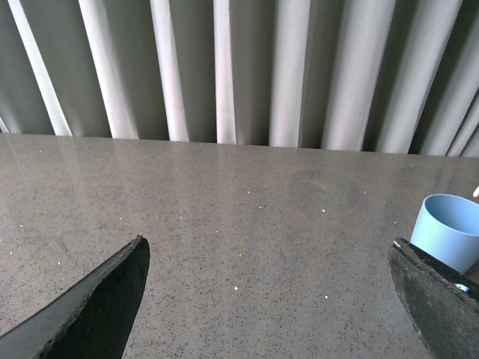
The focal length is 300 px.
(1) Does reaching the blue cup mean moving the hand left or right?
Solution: right
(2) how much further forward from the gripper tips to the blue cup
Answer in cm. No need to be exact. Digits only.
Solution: 18
